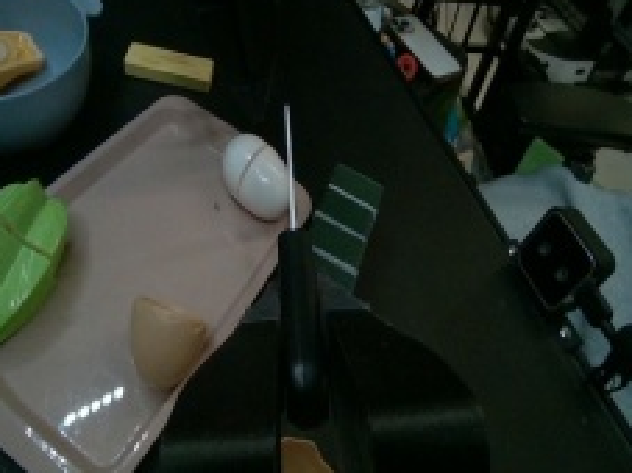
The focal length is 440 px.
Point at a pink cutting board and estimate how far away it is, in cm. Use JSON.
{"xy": [101, 421], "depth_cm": 26.4}
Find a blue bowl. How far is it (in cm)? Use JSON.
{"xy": [18, 118], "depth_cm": 32.8}
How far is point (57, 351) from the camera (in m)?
0.281
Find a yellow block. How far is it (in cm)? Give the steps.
Pixel: (174, 65)
Opposite edges: (127, 57), (211, 77)
Apparent span = sqrt((211 - 127)^2 + (77 - 57)^2) = 86 px
Real span: about 8.5 cm
Depth = focal length * real span / apparent span = 440 * 8.5 / 86 = 43.5 cm
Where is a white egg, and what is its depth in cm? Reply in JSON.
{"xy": [263, 171], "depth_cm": 34.6}
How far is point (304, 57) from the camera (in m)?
0.515
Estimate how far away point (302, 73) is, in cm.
49.7
